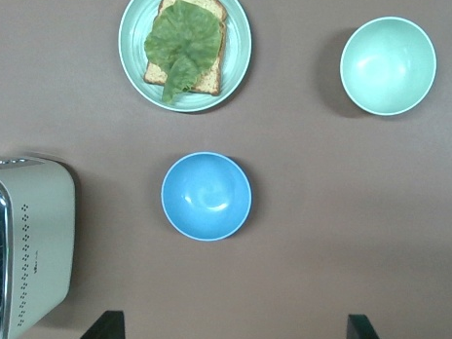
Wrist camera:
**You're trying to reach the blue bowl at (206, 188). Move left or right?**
left

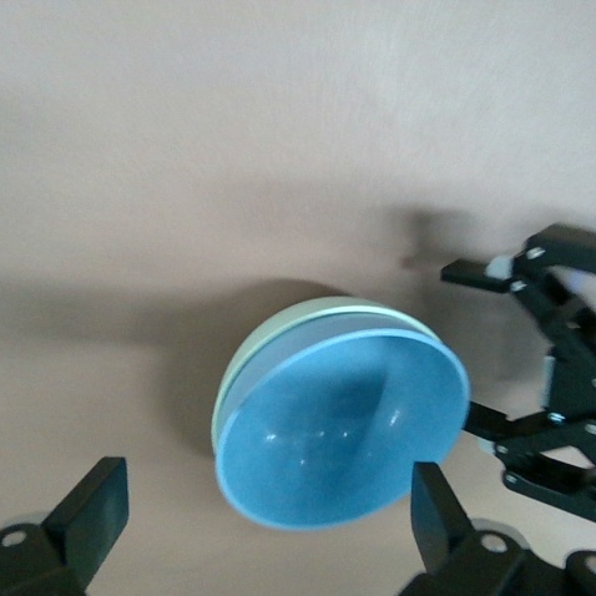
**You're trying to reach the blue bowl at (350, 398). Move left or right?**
right

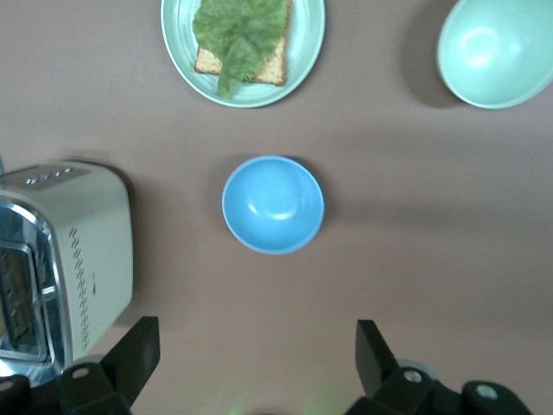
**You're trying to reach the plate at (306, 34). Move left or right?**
right

